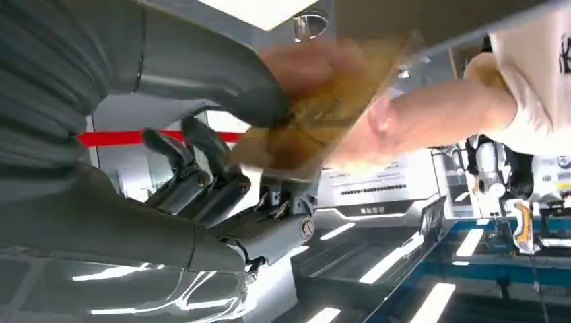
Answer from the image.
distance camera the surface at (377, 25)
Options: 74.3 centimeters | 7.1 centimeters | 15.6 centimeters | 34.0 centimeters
15.6 centimeters
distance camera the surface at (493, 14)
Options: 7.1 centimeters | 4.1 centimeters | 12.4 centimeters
12.4 centimeters
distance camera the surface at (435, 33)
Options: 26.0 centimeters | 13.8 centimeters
13.8 centimeters
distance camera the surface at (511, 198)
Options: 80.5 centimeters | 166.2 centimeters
166.2 centimeters
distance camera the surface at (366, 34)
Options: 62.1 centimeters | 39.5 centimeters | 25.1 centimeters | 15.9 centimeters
15.9 centimeters
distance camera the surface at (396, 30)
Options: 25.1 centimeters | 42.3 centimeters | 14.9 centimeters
14.9 centimeters
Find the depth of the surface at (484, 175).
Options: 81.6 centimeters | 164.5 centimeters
164.5 centimeters
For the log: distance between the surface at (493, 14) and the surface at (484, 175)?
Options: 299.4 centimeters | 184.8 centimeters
184.8 centimeters
